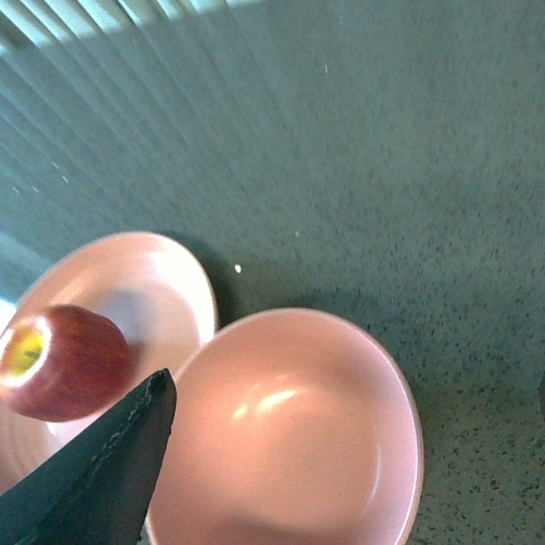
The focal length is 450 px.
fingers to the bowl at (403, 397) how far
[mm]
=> About 102 millimetres.
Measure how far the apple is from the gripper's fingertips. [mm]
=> About 226 millimetres.
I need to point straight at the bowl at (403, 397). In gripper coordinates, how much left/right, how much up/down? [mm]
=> 33 millimetres right, 71 millimetres down.
